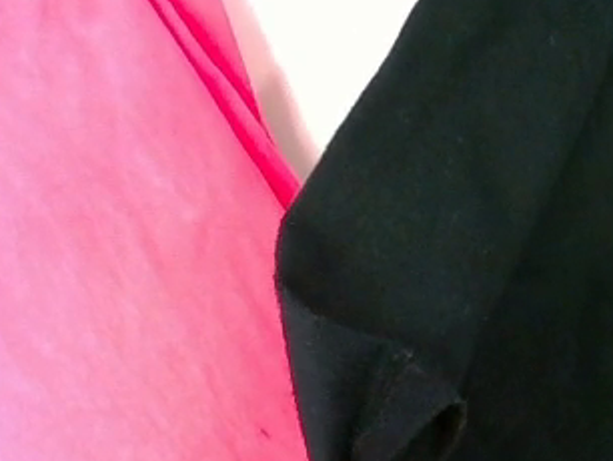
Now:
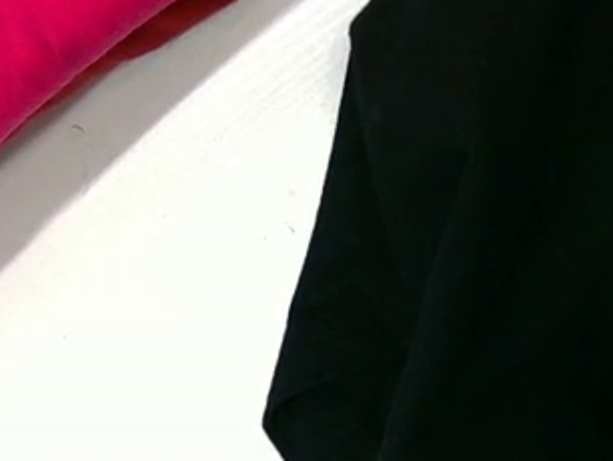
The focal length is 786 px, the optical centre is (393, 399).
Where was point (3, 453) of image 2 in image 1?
out of view
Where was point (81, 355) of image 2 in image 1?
out of view
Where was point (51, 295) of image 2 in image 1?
out of view
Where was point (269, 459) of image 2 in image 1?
out of view
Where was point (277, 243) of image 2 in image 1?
out of view
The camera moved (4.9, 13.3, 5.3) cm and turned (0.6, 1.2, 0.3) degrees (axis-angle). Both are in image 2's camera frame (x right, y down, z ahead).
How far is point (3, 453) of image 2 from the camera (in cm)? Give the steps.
Same point in image 1: out of view, so can't triangulate
Estimated depth ≈ 30.2 cm
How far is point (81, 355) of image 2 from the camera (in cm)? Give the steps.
Same point in image 1: out of view, so can't triangulate
Estimated depth ≈ 28.2 cm
